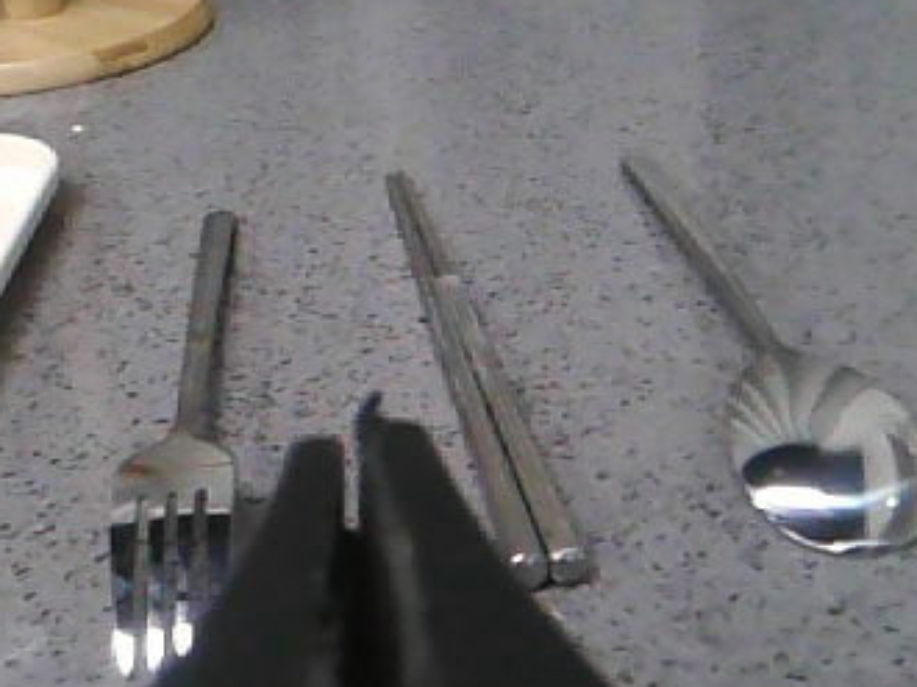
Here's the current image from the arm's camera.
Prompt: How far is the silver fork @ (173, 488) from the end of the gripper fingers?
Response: 154 mm

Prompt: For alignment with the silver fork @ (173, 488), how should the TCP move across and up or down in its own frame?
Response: Left: 35 mm, then down: 81 mm

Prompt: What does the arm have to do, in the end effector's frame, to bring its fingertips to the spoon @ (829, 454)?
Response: Right: 91 mm, then down: 75 mm, then forward: 130 mm

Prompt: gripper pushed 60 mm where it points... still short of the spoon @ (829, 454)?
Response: Yep

